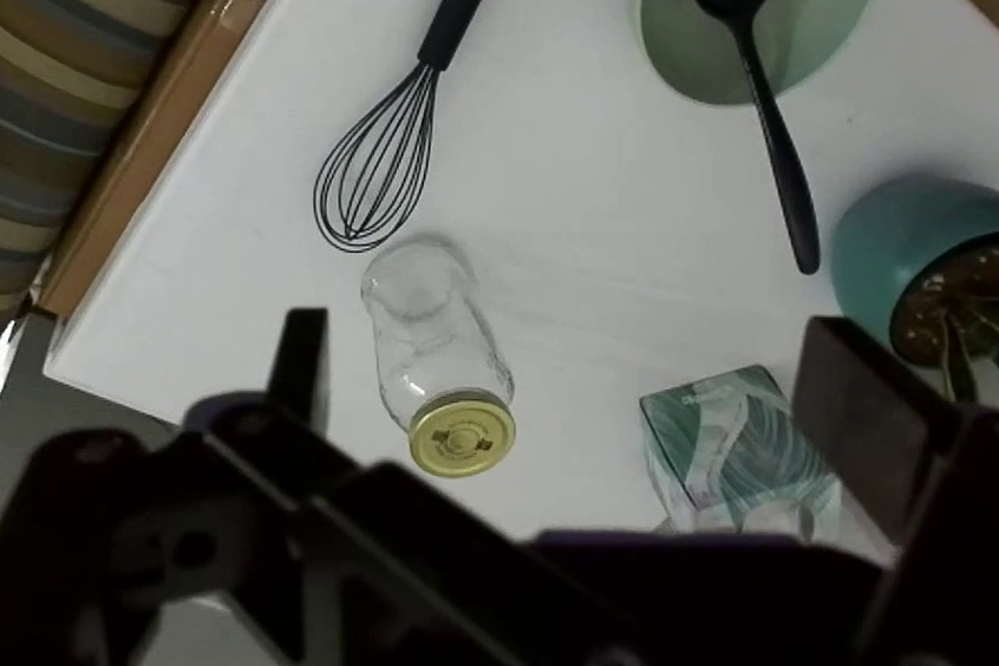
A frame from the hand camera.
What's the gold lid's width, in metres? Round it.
0.06 metres.

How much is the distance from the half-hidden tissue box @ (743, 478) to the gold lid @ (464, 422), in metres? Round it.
0.31 metres.

